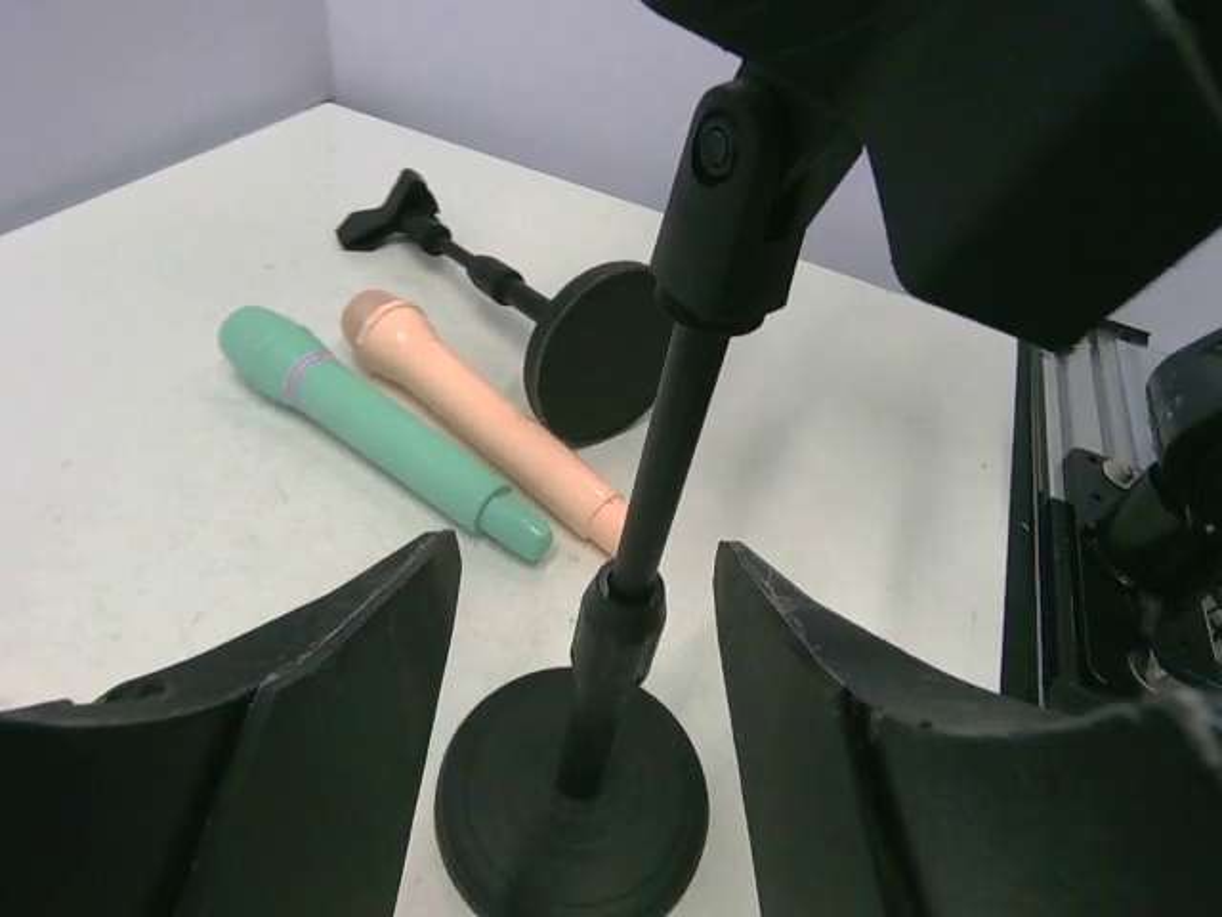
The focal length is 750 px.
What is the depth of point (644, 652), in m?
0.210
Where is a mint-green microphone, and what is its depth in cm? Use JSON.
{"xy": [277, 354], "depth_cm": 42.0}
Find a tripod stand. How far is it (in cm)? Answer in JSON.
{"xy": [569, 788], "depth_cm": 28.6}
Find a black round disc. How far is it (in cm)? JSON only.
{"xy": [531, 851], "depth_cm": 27.8}
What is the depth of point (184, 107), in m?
0.637
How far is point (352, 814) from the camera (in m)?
0.094
